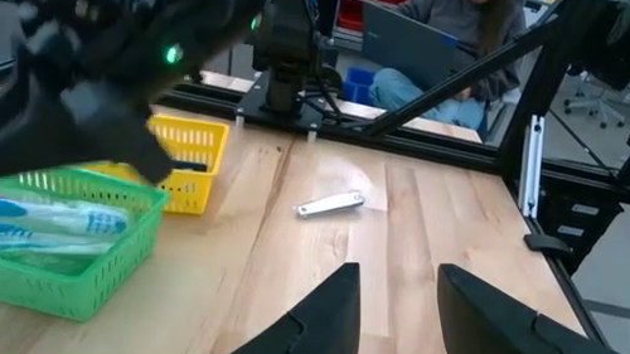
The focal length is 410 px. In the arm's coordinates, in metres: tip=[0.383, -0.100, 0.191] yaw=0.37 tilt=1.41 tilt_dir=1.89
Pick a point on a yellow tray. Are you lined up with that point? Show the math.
Yellow tray: pixel (192, 159)
Where the gripper would land if lowered straight down: below the picture
Offset right in the picture ~ -0.177 m
Offset up in the picture ~ 0.357 m
Picture right, in the arm's axes = (cos(yaw), sin(yaw)) = (cos(0.37), sin(0.37)) = (0.932, 0.362)
Picture up, in the arm's axes = (-sin(yaw), cos(yaw)) = (-0.362, 0.932)
Move = offset right * picture right + offset up * picture up = -0.177 * (0.932, 0.362) + 0.357 * (-0.362, 0.932) = (-0.294, 0.269) m
Goal = tip + move = (0.383, -0.100) + (-0.294, 0.269) = (0.089, 0.169) m
Length of the move = sqrt((-0.294)**2 + 0.269**2) = 0.398 m
Lined up (within 0.02 m)? 0.398 >= 0.02, so no
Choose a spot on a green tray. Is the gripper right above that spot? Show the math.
Green tray: pixel (71, 280)
Where the gripper would land if lowered straight down: below the picture
Offset right in the picture ~ -0.165 m
Offset up in the picture ~ 0.112 m
Picture right, in the arm's axes = (cos(yaw), sin(yaw)) = (cos(0.37), sin(0.37)) = (0.932, 0.362)
Picture up, in the arm's axes = (-sin(yaw), cos(yaw)) = (-0.362, 0.932)
Move = offset right * picture right + offset up * picture up = -0.165 * (0.932, 0.362) + 0.112 * (-0.362, 0.932) = (-0.194, 0.045) m
Goal = tip + move = (0.383, -0.100) + (-0.194, 0.045) = (0.189, -0.055) m
Length of the move = sqrt((-0.194)**2 + 0.045**2) = 0.199 m
Lined up (within 0.02 m)? 0.199 >= 0.02, so no
